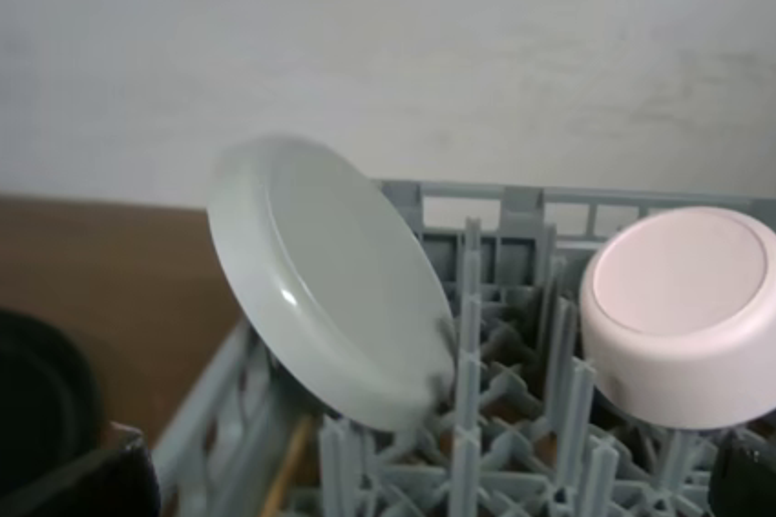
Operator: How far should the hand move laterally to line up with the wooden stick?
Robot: left by 8.0 centimetres
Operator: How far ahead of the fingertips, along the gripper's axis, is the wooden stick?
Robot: 13.5 centimetres
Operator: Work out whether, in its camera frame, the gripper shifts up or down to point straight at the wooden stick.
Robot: down
